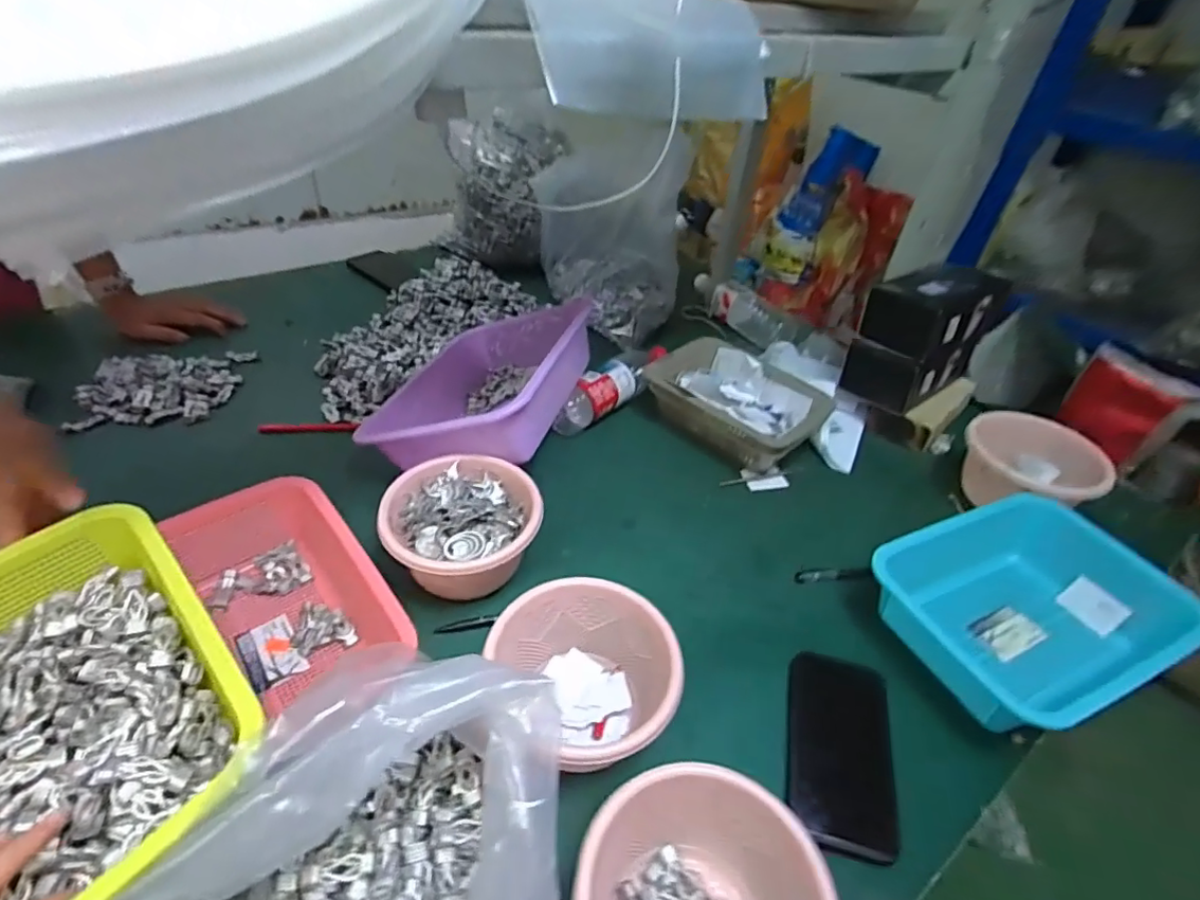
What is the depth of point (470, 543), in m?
0.564
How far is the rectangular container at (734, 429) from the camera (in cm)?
82.6
